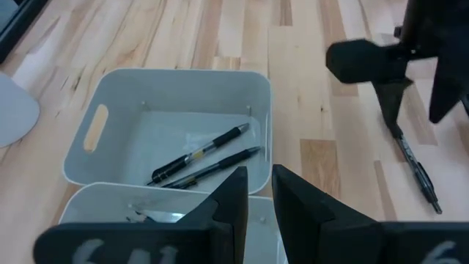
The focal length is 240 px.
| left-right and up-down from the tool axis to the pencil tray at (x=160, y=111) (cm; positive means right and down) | (-12.0, 2.8) |
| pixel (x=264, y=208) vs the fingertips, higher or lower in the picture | lower |
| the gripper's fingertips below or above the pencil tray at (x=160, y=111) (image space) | below |
